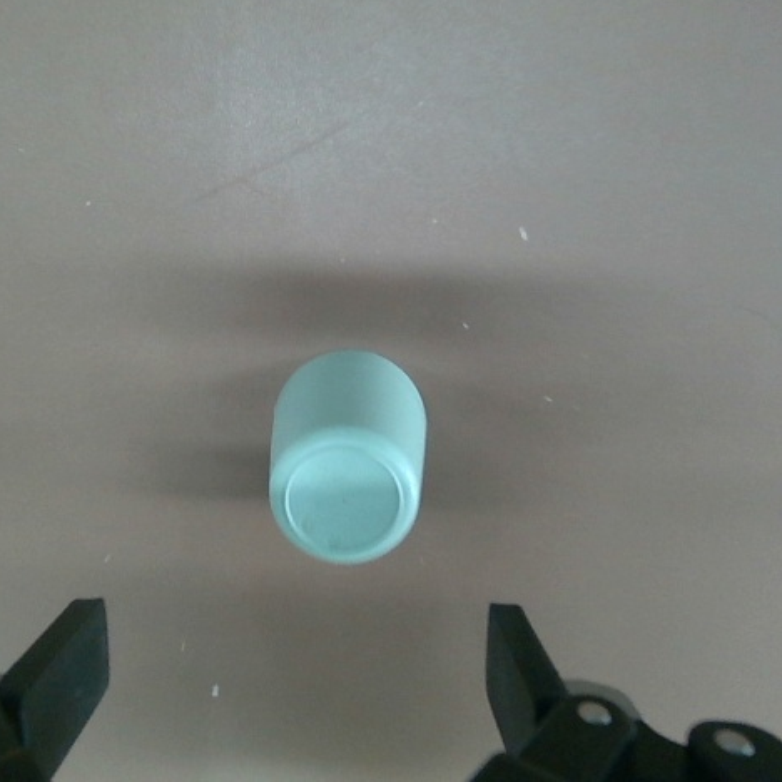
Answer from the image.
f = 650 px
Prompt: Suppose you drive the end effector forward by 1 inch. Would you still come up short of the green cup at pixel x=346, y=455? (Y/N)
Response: Y

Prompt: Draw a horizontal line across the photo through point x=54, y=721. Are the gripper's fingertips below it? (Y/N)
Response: N

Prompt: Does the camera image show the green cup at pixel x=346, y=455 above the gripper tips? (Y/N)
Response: Y

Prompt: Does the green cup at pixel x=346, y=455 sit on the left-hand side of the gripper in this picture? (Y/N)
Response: N

